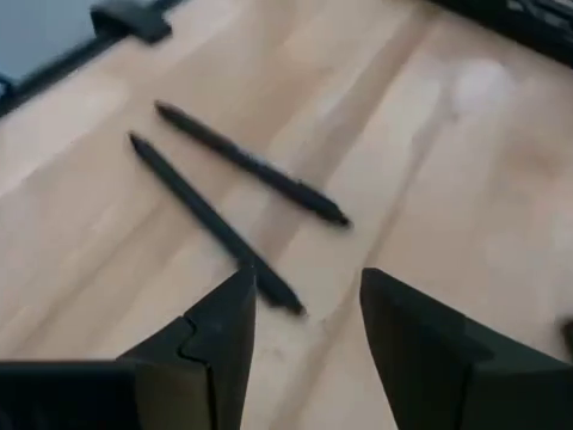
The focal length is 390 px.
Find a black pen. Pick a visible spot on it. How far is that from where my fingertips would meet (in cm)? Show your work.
Where the fingertips would meet: pixel (307, 282), depth ≈ 10.9 cm
Black pen: pixel (294, 189), depth ≈ 23.2 cm
Ahead = object depth − fingertip depth = 23.2 − 10.9 = 12.3 cm
Right of the fingertips ≈ 0.4 cm
Down from the fingertips ≈ -3.5 cm
Distance = √(ahead² + right² + down²) = √(12.3² + 0.4² + (-3.5)²) = 12.8 cm
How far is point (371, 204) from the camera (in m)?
0.241
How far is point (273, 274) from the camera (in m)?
0.202
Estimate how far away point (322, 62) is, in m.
0.308
